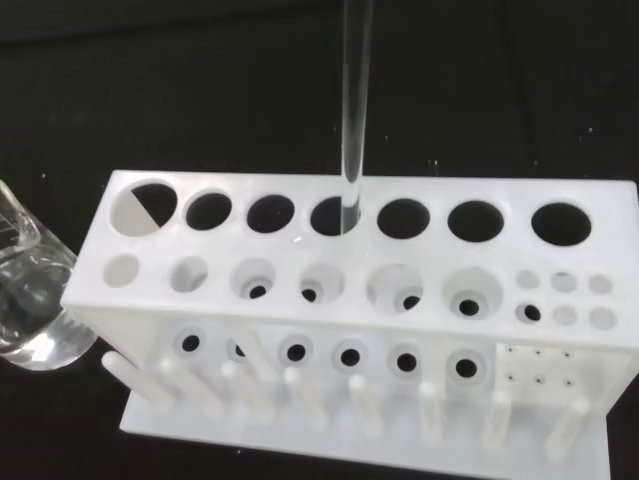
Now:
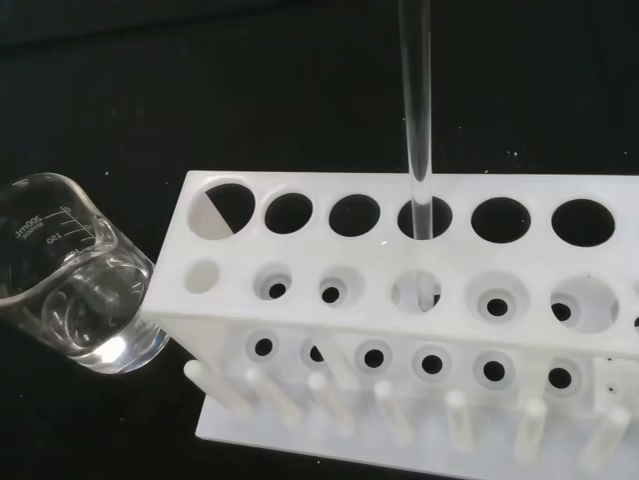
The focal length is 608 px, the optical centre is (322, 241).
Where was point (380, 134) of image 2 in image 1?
[311, 141]
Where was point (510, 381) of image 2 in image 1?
[419, 370]
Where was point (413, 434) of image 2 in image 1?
[329, 423]
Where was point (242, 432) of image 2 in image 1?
[166, 425]
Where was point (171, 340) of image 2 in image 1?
[98, 338]
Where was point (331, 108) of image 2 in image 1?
[266, 115]
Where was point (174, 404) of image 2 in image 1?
[101, 400]
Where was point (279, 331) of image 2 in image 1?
[205, 327]
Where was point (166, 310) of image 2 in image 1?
[84, 302]
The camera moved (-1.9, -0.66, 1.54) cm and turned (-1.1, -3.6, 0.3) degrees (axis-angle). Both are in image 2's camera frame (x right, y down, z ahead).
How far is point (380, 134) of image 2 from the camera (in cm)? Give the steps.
Match in image 1: (311, 141)
Lens distortion: small
Corrected for the turn = (311, 141) rotated by (1.1, 3.6, -0.3) degrees = (349, 129)
Disparity in x = 349 - 380 = -31 px
Pixels from centre = 349 - 322 = 27 px
Depth = (focal length * move right - pixels from centre * move ahead) / disparity = (608 * (-1.9) - 27 * 1.54) / (-31) = (-1155.2 - 41.58) / (-31) = -1196.78 / (-31) = 38.6 cm
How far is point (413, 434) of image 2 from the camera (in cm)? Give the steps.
Match in image 1: (329, 423)
Lens distortion: small
Corrected for the turn = (329, 423) rotated by (1.1, 3.6, -0.3) degrees = (368, 411)
Disparity in x = 368 - 413 = -45 px
Pixels from centre = 368 - 322 = 46 px
Depth = (focal length * move right - pixels from centre * move ahead) / disparity = (608 * (-1.9) - 46 * 1.54) / (-45) = (-1155.2 - 70.84) / (-45) = -1226.04 / (-45) = 27.2 cm
